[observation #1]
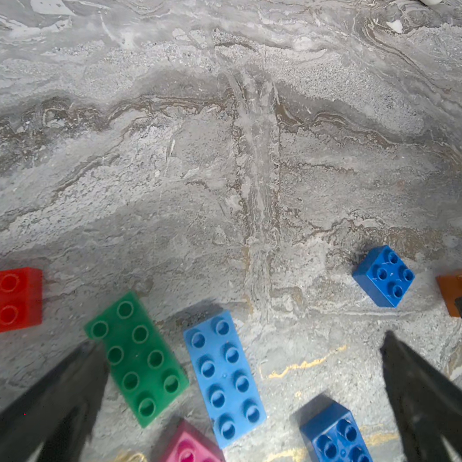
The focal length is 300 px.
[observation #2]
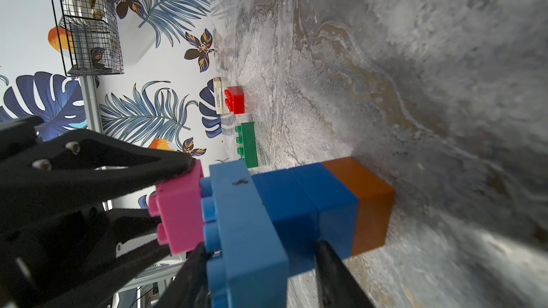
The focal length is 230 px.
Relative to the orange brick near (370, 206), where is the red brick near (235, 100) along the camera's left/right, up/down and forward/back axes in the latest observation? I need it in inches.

left 3.7 inches / up 2.8 inches / forward 10.7 inches

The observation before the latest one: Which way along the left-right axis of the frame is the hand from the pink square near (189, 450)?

right

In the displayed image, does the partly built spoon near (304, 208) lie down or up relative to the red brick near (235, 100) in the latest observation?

down

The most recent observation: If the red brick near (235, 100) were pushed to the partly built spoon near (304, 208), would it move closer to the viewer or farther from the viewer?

closer

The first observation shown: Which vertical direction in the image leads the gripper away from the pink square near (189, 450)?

up

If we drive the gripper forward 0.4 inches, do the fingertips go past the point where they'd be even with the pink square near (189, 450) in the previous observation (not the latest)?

no

